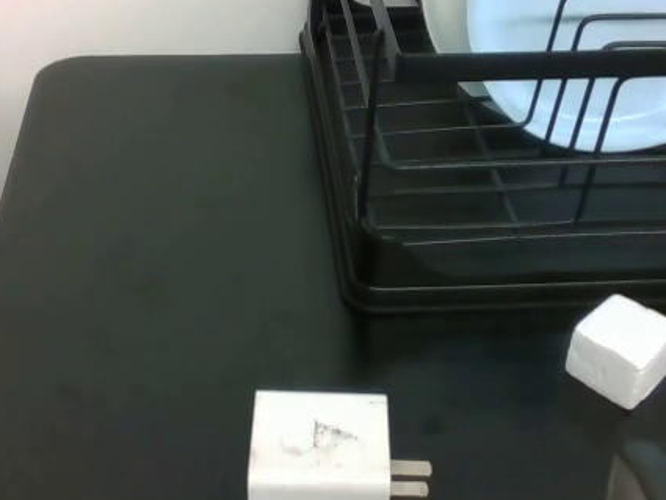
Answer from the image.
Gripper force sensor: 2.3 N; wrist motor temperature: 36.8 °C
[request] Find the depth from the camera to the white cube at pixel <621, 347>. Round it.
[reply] 16 inches
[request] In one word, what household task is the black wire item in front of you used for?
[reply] Dishwashing
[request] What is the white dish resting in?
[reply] A black wire rack
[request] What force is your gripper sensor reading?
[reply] 2.3 N
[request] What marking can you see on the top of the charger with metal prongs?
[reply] A dark smudge or scuff
